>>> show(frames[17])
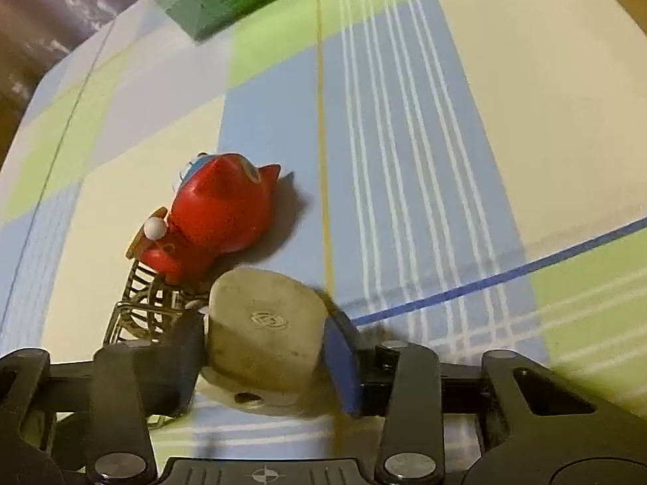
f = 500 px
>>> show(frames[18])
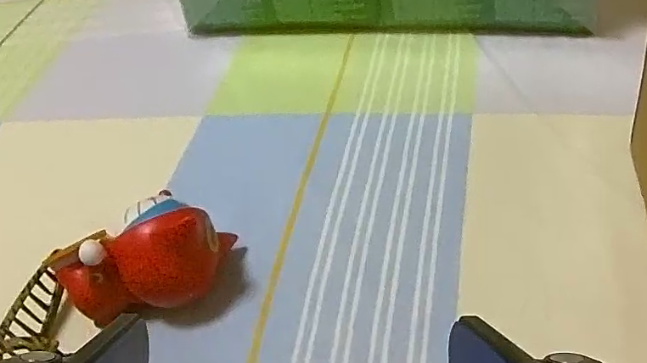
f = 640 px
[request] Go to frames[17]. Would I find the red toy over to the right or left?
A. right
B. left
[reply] B
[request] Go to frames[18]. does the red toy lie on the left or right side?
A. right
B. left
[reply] B
